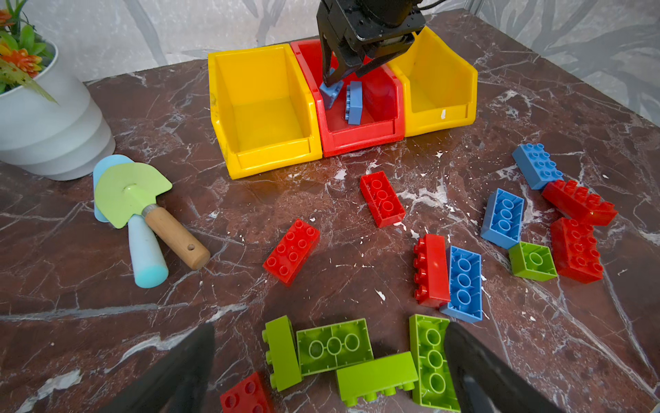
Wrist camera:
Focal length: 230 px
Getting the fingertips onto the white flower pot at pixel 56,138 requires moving 30.4 centimetres left, 3.4 centimetres up and 20.7 centimetres forward.
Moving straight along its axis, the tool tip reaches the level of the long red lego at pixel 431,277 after 11.1 centimetres.
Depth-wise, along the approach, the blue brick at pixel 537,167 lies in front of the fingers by 24.5 centimetres.
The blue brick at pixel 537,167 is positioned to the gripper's right.
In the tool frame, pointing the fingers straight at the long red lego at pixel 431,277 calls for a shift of 10.3 centimetres right and 7.3 centimetres down.
